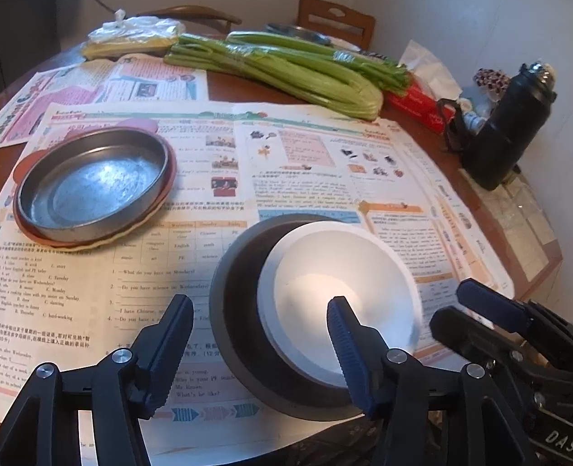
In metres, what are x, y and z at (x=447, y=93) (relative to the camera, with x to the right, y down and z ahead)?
(0.367, -0.305, 0.492)

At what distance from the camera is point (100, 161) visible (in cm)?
21.9

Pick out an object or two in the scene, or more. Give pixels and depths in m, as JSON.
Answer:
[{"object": "metal pan", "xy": [95, 185], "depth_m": 0.201}, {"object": "reddish plate", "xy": [172, 172], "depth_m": 0.215}, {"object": "dark grey bowl", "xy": [240, 307], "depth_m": 0.154}]

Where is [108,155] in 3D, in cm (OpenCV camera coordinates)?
(-17.1, -7.5, 22.5)

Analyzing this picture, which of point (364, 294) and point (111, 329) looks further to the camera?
point (364, 294)

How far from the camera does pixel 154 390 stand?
6.6 centimetres

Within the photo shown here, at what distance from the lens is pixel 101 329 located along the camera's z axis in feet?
0.510

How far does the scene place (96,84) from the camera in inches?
12.68

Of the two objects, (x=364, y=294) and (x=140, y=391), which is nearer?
(x=140, y=391)

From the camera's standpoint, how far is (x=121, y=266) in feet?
0.616

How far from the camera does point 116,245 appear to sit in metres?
0.196

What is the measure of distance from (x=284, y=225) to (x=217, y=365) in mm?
108

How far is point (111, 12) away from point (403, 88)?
1.312 metres

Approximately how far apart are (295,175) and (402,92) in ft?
1.050

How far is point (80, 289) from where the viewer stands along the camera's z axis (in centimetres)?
16.5

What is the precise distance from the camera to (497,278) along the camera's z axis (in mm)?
309

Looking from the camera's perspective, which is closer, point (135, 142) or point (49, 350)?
point (49, 350)

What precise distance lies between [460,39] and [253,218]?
1107 millimetres
